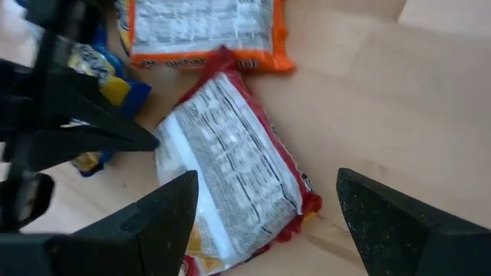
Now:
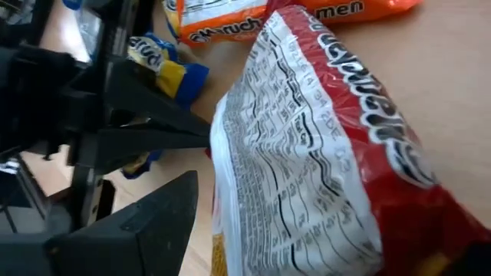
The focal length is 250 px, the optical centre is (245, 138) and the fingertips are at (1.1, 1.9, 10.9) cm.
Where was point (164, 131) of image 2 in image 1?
[108, 137]
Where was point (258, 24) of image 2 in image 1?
[191, 63]
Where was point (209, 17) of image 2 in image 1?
[155, 52]
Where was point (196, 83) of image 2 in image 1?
[140, 97]
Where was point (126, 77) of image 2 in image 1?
[68, 87]
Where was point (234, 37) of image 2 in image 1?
[173, 66]
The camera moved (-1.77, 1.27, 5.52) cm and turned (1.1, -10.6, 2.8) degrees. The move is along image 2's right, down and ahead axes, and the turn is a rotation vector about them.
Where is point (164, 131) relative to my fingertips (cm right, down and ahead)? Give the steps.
In image 1: (108, 137)
Lens distortion: small
Without the rotation = (108, 137) rotated by (-1.1, 10.6, -2.8) degrees = (163, 147)
Parallax in y = 147 - 131 = 16 px
Pixels from centre = 147 - 138 = 9 px
Depth = (focal length * move down - pixels from centre * move ahead) / parallax = (250 * 1.27 - 9 * 5.52) / 16 = (317.5 - 49.68) / 16 = 267.82 / 16 = 16.7 cm
Right of the camera = (x - centre x) * depth / focal length = (164 - 245) * 16.7 / 250 = -5.4 cm
Down from the camera = (y - centre y) * depth / focal length = (131 - 138) * 16.7 / 250 = -0.5 cm
Offset = (right, down, depth) - fingertips = (-5.4, -0.5, 16.7) - (1.1, 1.9, 10.9) = (-6.5, -2.4, 5.8) cm
Would closing now pinch that exact spot? no
